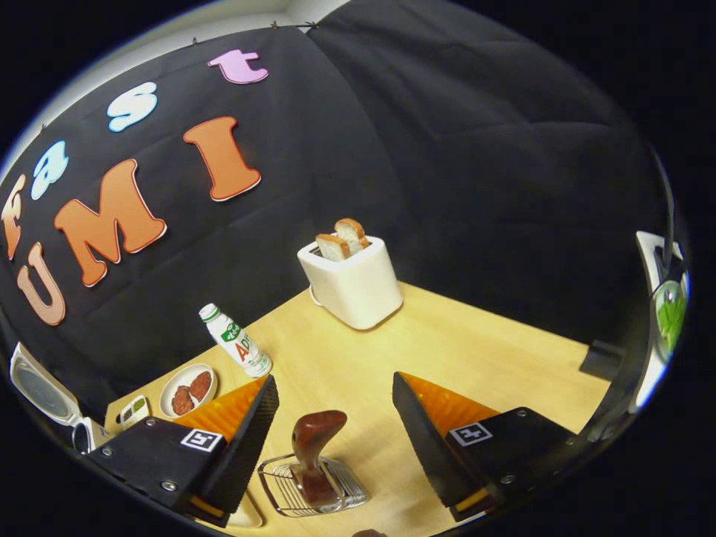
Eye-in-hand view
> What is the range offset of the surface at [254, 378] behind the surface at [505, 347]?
126 mm.
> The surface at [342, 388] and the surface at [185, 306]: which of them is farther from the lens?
The surface at [185, 306].
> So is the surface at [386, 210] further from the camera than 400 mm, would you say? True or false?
True.
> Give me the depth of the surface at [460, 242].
778 mm.
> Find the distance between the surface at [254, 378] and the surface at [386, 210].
748 mm.
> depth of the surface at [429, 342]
364 mm.
